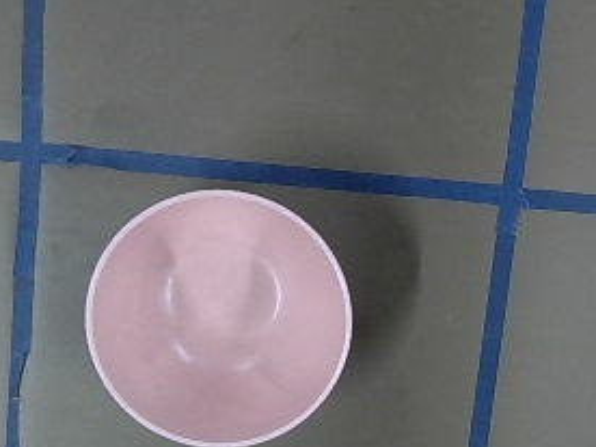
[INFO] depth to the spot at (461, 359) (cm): 51
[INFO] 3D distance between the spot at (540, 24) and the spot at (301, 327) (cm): 19
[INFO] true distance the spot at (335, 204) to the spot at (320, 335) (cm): 7
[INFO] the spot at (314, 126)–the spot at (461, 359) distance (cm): 14
